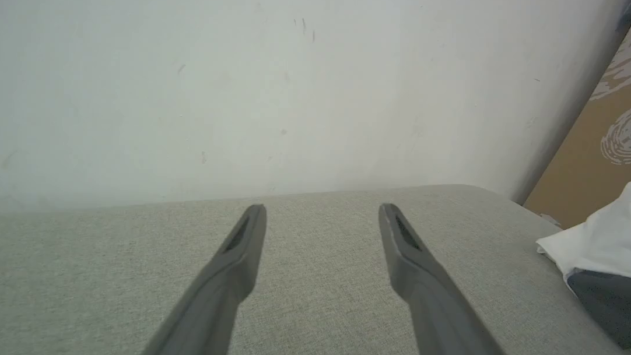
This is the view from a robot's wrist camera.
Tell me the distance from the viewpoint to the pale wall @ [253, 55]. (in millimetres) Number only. 405
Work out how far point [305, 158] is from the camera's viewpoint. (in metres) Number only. 0.528
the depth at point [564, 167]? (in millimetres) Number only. 817
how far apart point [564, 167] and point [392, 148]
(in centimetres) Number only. 63.4
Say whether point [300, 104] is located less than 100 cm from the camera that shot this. yes
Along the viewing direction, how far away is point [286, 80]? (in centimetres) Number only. 44.1
